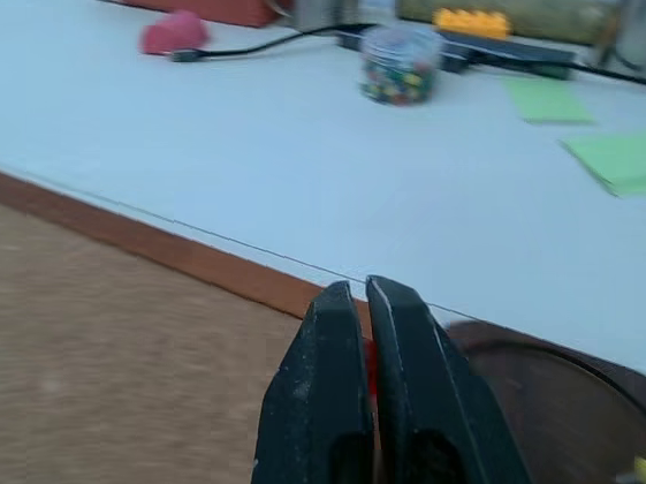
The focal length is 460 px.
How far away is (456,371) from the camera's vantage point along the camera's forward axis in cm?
6.8

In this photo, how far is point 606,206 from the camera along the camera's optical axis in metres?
0.260

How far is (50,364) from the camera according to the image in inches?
6.43

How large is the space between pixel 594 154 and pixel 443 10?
0.237 metres

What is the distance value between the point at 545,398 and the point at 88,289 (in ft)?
0.611

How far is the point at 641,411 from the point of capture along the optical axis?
156 millimetres

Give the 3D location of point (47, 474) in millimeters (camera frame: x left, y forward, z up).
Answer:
(85, 136, -72)

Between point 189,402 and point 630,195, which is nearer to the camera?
point 189,402

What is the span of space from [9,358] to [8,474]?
45 millimetres

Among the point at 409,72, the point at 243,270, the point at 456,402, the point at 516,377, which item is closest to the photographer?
the point at 456,402

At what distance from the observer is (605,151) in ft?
0.997

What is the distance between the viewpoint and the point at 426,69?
1.094 feet

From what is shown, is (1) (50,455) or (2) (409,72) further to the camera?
(2) (409,72)

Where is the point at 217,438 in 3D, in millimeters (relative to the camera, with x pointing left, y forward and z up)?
(34, 145, -64)

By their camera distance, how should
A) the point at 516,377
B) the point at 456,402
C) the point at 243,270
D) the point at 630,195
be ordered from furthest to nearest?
the point at 630,195 → the point at 243,270 → the point at 516,377 → the point at 456,402

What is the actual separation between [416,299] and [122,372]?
4.91 inches

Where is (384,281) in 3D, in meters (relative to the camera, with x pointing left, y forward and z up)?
(-0.013, 0.094, -0.008)

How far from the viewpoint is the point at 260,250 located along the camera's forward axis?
0.744ft

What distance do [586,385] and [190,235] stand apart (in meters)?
0.187

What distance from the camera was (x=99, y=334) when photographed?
0.174 metres

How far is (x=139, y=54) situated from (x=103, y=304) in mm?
315

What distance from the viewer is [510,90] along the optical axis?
37.4 cm

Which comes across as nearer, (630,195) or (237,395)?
(237,395)
